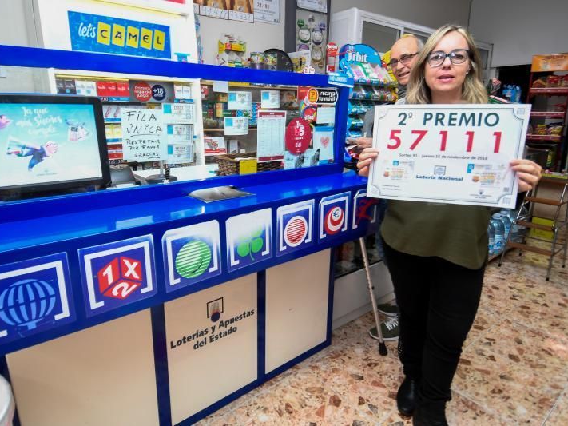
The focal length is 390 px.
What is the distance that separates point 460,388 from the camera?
2.26m

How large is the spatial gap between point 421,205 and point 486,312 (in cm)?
206

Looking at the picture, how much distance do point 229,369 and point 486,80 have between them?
838 cm

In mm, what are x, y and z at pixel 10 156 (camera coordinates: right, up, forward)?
(-961, 200, 1363)

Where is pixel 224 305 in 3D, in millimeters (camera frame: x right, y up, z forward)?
(-293, -458, 1921)

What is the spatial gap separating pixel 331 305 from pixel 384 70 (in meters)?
3.87

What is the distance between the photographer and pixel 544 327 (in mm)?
2928

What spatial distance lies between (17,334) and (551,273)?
445 centimetres

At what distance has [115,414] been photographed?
167 cm

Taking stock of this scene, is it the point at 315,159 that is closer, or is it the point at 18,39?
the point at 315,159

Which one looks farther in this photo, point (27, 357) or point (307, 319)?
point (307, 319)

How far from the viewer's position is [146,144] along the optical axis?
5.44ft

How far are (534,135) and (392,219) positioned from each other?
248 inches

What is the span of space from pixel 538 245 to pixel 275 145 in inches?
158

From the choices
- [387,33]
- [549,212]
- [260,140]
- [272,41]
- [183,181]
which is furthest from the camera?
[387,33]

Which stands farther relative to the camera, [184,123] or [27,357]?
[184,123]

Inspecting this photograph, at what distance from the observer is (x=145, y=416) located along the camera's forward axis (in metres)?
1.77

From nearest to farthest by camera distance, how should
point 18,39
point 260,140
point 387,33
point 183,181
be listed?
1. point 183,181
2. point 260,140
3. point 18,39
4. point 387,33

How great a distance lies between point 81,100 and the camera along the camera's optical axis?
1.46m

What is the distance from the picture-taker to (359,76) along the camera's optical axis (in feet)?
16.0

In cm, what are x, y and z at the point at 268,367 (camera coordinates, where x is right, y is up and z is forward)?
(-9, -89, 225)

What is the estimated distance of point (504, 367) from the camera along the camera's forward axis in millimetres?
2458

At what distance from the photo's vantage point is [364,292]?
2.97 metres
